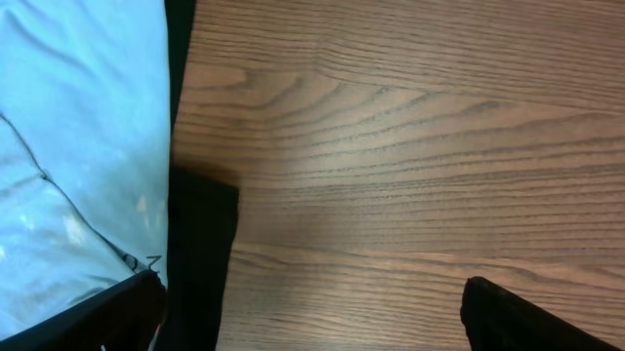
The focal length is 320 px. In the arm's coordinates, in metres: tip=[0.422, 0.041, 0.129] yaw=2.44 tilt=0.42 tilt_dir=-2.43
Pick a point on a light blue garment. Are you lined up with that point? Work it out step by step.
Light blue garment: pixel (85, 74)
Spot straight below the gripper: (298, 215)
Offset right in the image ≈ -0.140 m
Offset up in the image ≈ 0.095 m
Image right, in the arm's axes = (cos(yaw), sin(yaw)) = (cos(2.44), sin(2.44)) = (-0.764, 0.645)
Image up, in the arm's axes = (-sin(yaw), cos(yaw)) = (-0.645, -0.764)
Move = offset right · image right + offset up · image up = -0.140 · (-0.764, 0.645) + 0.095 · (-0.645, -0.764) = (0.046, -0.163) m
Target = tip + move = (0.422, 0.041) + (0.046, -0.163) = (0.468, -0.122) m
Distance to move = √(0.046² + (-0.163)²) = 0.169 m
Lined up (within 0.02 m)? 0.169 ≥ 0.02, so no
